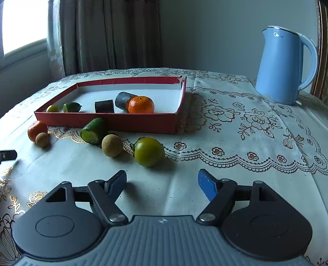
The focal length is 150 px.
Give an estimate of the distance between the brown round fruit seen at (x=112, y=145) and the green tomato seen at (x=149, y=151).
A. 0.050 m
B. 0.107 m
A

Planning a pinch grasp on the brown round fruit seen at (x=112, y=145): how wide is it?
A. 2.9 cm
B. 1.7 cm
A

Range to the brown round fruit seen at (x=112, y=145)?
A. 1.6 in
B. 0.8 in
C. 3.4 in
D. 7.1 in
D

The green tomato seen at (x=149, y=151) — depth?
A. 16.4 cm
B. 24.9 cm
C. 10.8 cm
A

